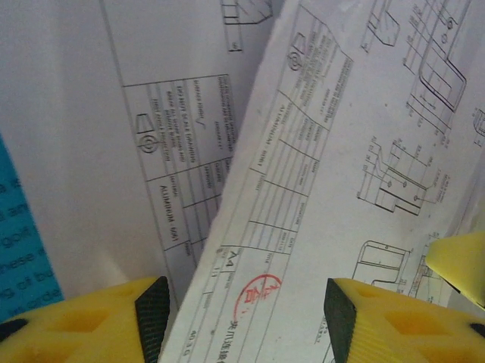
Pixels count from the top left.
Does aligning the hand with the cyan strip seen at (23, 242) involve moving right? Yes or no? no
